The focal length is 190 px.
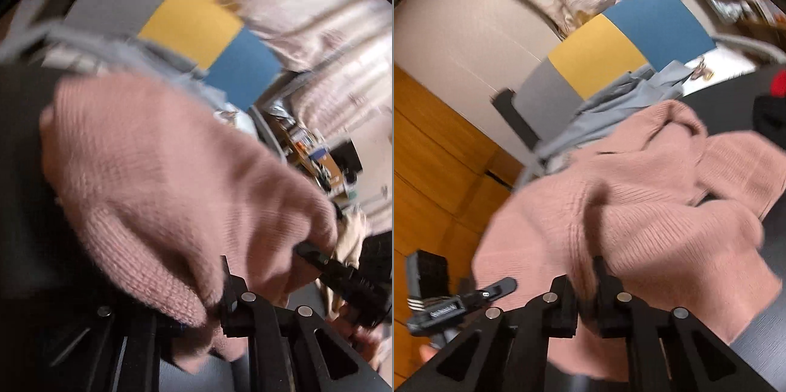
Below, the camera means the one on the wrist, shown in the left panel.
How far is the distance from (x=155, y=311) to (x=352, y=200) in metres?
3.394

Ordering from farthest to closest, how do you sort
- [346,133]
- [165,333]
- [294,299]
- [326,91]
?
[346,133] → [326,91] → [294,299] → [165,333]

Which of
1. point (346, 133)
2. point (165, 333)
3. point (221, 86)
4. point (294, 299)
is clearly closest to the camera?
point (165, 333)

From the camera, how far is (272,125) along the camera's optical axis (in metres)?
1.297

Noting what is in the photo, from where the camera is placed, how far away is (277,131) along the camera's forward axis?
4.185 feet

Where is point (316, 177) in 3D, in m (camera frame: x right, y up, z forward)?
(1.108, 0.189, 1.460)

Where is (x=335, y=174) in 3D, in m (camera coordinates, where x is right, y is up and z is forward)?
(1.714, 0.295, 1.806)

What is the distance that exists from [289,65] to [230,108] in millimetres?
582

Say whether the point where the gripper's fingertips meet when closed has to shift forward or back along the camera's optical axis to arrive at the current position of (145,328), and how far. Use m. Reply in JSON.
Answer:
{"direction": "back", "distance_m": 0.072}

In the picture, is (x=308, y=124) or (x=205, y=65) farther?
(x=308, y=124)

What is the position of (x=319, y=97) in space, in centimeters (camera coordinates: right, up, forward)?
(96.8, 81.5, 108.0)

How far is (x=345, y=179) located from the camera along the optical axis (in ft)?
6.591

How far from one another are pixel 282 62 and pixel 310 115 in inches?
24.40

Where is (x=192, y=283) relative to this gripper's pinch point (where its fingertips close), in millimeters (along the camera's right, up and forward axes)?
(-6, 6, -52)

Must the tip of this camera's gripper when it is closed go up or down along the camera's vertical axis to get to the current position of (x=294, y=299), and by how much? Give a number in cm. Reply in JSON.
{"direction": "down", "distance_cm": 17.2}

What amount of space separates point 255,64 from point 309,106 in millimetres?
738

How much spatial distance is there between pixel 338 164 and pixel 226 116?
225.7 centimetres

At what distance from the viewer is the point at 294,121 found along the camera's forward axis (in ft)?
4.063

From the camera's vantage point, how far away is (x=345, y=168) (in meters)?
2.015

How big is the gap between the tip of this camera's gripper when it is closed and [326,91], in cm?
160.8

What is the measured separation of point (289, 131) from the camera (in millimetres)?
1272

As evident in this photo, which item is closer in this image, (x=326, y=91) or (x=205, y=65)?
(x=205, y=65)

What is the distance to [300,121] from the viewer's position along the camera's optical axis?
1.243 m

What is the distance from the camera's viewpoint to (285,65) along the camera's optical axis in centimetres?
86.8

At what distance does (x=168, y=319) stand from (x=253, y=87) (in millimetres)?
1122

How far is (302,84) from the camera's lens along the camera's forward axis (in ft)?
3.282

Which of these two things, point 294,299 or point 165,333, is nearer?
point 165,333
